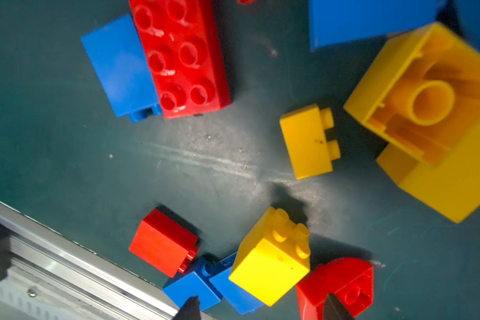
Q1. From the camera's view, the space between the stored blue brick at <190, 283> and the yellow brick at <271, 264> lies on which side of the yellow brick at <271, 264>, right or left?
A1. left

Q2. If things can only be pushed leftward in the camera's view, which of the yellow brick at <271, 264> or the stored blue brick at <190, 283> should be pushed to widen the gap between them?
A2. the stored blue brick

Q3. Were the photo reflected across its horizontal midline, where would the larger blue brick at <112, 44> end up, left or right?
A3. left

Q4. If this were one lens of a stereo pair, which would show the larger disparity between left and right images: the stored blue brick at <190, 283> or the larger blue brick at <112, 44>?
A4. the larger blue brick

